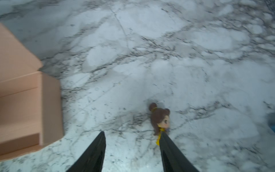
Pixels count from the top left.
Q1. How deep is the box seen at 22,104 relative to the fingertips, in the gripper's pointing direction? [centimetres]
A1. 9.0

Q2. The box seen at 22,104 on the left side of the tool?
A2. Yes.

